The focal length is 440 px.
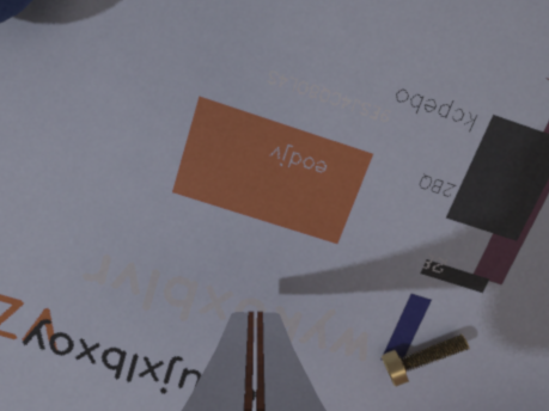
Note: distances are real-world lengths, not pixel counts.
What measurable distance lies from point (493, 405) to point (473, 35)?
0.112m

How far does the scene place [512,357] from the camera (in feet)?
0.454

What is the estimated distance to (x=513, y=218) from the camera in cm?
12.7

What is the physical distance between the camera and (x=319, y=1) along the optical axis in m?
0.111

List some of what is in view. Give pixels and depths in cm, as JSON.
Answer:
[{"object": "bolt", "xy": [421, 357], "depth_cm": 13.0}]

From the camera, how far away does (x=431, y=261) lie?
0.424 feet

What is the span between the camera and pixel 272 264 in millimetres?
128

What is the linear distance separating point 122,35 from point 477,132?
96 mm

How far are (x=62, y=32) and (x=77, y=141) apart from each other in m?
0.027

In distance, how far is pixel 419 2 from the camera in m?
0.112

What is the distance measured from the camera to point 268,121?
117 millimetres

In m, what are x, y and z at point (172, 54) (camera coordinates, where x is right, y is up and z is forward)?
(-0.026, 0.039, 0.112)

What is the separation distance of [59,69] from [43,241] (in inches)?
1.89

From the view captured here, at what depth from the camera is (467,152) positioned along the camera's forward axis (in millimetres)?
122

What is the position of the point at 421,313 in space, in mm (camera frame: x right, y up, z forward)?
(44, -32, 133)
